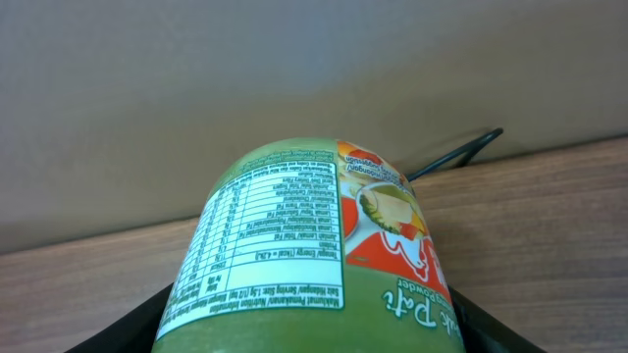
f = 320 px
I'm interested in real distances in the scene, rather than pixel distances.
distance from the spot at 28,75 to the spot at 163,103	7.2 cm
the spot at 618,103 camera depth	23.2 cm
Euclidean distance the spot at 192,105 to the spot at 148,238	21.1 cm
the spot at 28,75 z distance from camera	18.2 cm
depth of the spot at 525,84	21.1 cm
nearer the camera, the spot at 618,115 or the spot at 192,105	The spot at 192,105
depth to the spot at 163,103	20.8 cm
